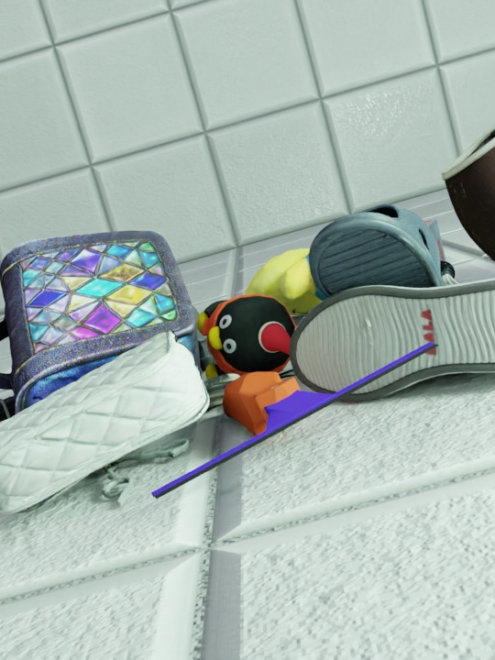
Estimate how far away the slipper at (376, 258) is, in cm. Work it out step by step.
Opposite edges: (307, 257), (439, 242)
Real size across the line of sight ≈ 12.4 cm
Size in the image = √((439 - 307)² + (257 - 242)²) = 133 px
Focal length ≈ 840 px
Distance = focal length · real size / size in the image = 840 · 12.4 / 133 = 78.3 cm
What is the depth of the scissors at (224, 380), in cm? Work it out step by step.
Opposite edges: (208, 398), (292, 369)
Real size across the line of sight ≈ 8.5 cm
Size in the image = √((292 - 208)² + (398 - 369)²) = 89 px
Distance = focal length · real size / size in the image = 840 · 8.5 / 89 = 80.2 cm
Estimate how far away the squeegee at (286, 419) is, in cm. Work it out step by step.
Opposite edges: (150, 493), (432, 342)
Real size across the line of sight ≈ 27.0 cm
Size in the image = √((432 - 150)² + (493 - 342)²) = 320 px
Distance = focal length · real size / size in the image = 840 · 27.0 / 320 = 70.9 cm
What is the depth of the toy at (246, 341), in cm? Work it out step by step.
Opposite edges: (196, 327), (295, 327)
Real size across the line of sight ≈ 10.4 cm
Size in the image = 295 - 196 = 99 px
Distance = focal length · real size / size in the image = 840 · 10.4 / 99 = 88.2 cm
